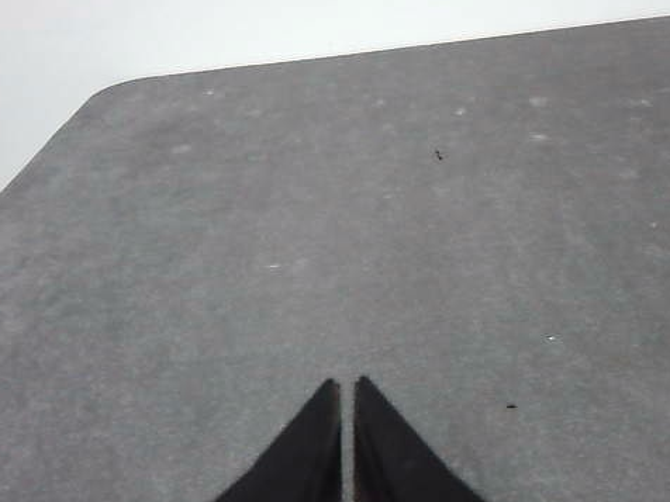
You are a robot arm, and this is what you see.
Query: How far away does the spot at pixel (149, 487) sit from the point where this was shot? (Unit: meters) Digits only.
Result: 0.256
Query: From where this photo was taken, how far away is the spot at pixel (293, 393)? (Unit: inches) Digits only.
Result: 11.4
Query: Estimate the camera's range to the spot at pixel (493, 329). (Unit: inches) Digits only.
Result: 12.1
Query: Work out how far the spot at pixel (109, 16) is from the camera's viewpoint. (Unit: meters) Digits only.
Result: 0.685
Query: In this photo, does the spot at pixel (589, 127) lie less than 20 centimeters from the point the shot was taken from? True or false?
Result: false
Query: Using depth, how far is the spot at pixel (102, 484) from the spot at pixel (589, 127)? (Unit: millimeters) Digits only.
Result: 409
